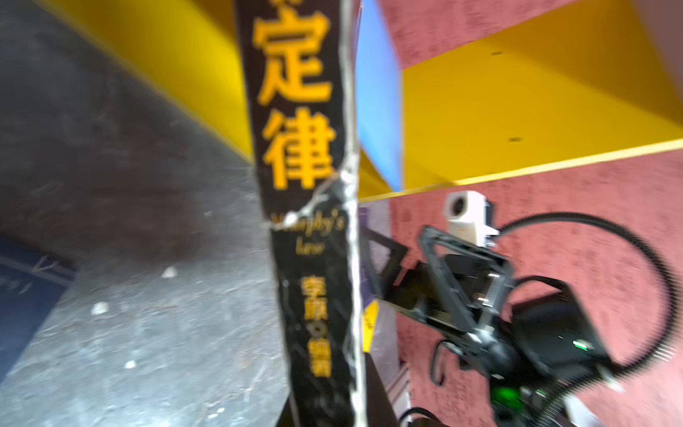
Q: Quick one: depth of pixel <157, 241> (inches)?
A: 8.2 inches
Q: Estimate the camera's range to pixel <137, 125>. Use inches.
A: 8.1 inches
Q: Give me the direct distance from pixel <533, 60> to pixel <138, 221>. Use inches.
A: 17.1 inches
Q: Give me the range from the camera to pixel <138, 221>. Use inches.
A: 7.8 inches
